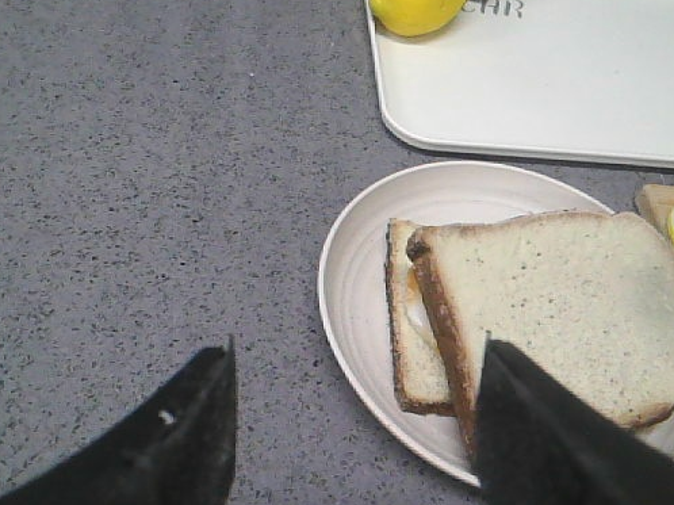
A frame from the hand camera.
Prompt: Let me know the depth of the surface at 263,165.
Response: 15.7 inches

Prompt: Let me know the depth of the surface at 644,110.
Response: 19.6 inches

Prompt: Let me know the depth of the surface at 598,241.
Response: 13.0 inches

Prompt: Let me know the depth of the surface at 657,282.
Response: 13.1 inches

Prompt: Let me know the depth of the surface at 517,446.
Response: 3.8 inches

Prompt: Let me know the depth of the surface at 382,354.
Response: 12.7 inches

